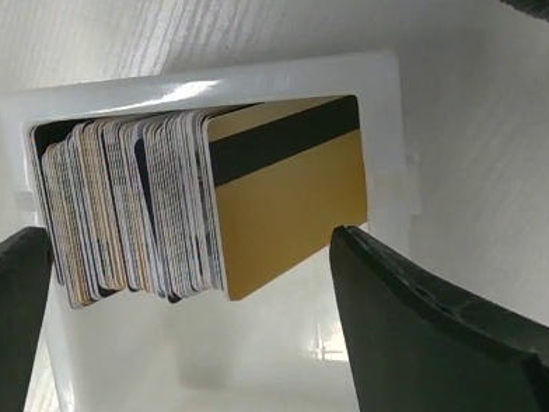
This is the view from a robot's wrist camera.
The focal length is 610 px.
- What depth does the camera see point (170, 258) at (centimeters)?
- 17.9 centimeters.
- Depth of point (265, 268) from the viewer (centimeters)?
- 18.0 centimeters.
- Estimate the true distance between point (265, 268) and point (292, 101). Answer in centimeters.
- 4.9 centimeters.
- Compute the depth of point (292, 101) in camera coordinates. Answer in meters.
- 0.174 meters.
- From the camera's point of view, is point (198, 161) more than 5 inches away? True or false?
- True.
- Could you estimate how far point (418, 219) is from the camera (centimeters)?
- 24.2 centimeters.
